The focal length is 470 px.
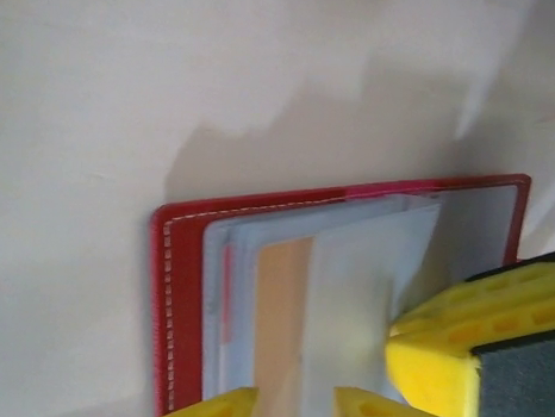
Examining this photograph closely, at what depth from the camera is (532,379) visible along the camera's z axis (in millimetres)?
114

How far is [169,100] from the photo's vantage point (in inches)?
4.11

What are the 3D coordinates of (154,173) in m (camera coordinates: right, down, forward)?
(-0.028, -0.008, 0.106)

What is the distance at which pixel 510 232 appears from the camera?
0.196 meters

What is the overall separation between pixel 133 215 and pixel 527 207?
0.178 m

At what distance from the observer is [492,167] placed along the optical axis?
0.603ft

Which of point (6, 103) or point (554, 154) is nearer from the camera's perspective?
point (6, 103)

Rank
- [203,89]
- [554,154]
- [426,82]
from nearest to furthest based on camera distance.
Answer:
[203,89] < [426,82] < [554,154]

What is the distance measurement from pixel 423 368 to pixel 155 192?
0.091 m

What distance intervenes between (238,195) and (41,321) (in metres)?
0.053

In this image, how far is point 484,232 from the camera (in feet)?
0.606

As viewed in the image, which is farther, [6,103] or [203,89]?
[203,89]

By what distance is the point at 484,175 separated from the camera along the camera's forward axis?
18.2cm

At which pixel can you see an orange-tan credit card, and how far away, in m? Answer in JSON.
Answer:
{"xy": [282, 356], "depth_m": 0.132}

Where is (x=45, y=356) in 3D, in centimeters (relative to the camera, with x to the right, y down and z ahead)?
(-5.1, 3.2, 10.1)

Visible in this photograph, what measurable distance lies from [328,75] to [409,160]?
0.146ft

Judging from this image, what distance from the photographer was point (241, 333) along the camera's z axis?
122mm

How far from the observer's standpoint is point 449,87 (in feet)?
0.517

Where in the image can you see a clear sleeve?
(359,297)
